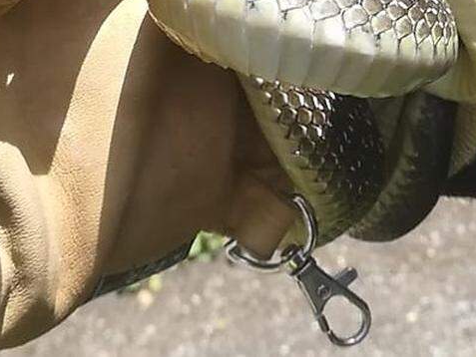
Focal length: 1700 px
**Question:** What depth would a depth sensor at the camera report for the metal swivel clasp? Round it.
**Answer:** 0.48 m

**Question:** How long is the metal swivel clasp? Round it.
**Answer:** 0.05 m

